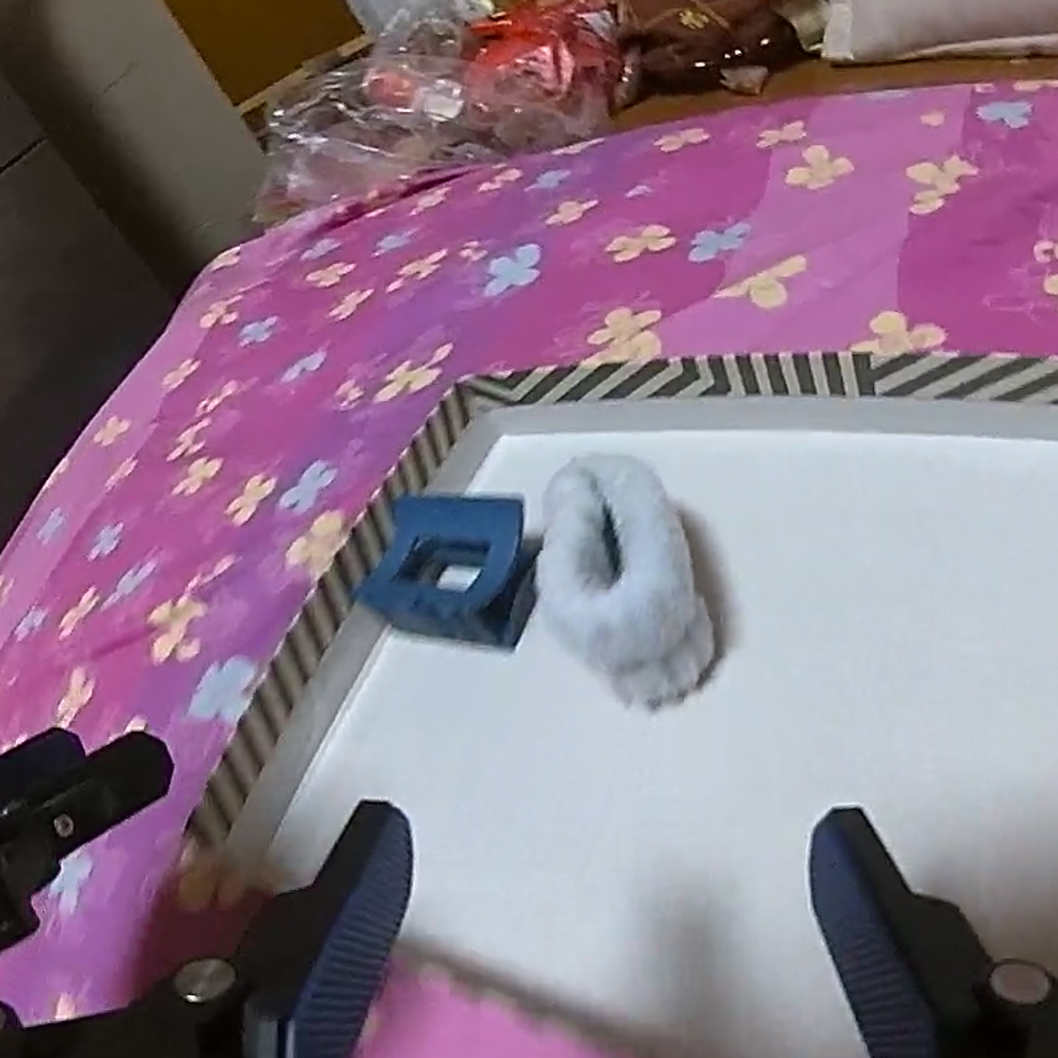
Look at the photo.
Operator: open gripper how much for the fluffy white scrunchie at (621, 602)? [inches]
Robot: 1.8
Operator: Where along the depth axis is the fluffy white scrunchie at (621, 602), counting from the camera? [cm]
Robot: 22.0
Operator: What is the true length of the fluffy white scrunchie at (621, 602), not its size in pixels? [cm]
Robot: 8.6
